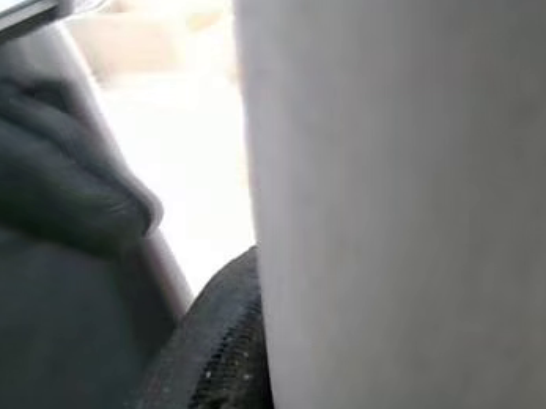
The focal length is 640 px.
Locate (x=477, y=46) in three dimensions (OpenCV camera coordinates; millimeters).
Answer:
(15, -11, 44)

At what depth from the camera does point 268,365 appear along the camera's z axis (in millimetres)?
66

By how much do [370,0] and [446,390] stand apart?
0.032 meters

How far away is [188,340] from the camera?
6.9 cm

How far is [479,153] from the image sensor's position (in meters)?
0.048

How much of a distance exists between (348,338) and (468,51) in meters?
0.025

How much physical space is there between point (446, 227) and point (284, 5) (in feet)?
0.073

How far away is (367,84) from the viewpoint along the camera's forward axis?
0.161ft

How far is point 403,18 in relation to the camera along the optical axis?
0.147ft

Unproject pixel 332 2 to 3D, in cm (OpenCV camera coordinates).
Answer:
(0.4, -1.5, 4.7)

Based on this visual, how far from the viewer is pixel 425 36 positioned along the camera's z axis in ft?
0.148

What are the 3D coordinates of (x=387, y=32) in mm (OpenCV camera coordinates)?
(8, -13, 46)

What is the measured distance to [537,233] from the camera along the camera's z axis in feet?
0.163

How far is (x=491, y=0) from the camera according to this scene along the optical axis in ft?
0.137

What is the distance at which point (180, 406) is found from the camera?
0.206ft
